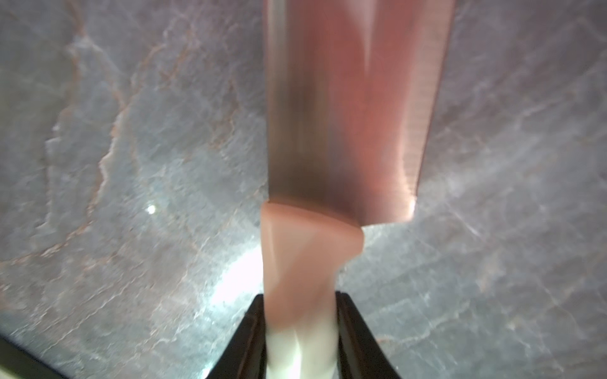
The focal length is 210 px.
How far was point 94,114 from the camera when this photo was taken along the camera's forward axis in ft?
0.307

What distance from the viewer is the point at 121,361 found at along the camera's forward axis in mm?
163

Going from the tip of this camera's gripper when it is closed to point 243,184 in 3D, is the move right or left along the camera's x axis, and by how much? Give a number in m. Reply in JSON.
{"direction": "left", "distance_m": 0.027}

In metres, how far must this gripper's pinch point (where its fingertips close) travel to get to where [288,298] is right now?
0.027

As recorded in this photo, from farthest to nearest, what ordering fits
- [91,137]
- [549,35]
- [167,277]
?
[167,277], [91,137], [549,35]

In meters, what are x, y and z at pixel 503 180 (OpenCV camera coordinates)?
(0.090, -0.003, 0.094)

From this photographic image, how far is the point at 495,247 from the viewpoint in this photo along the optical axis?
0.107m

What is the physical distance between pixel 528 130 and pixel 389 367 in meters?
0.100

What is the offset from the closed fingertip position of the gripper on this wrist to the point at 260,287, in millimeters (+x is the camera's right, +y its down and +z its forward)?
(-23, 4, 28)

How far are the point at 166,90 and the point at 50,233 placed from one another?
0.364ft

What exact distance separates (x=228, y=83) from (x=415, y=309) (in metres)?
0.150

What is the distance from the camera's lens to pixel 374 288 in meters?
0.119

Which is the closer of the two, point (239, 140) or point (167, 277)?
point (239, 140)

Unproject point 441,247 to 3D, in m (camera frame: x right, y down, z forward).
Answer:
(0.072, 0.029, 0.108)

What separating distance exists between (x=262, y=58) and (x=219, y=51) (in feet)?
0.056

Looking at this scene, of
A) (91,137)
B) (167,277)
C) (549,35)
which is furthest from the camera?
(167,277)

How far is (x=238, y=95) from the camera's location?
3.45 inches

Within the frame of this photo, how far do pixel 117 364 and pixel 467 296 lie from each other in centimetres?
25.1

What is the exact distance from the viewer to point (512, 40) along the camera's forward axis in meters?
0.076

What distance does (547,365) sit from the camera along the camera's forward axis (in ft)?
0.468

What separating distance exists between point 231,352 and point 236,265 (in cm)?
5.7

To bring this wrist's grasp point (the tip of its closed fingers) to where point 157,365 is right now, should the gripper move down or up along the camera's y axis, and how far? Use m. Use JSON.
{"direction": "down", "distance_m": 0.077}

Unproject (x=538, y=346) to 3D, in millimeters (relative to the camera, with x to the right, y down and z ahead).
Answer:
(153, 95, 136)

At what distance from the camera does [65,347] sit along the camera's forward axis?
6.29 inches

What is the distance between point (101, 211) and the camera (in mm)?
113

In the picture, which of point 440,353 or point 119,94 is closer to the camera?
point 119,94
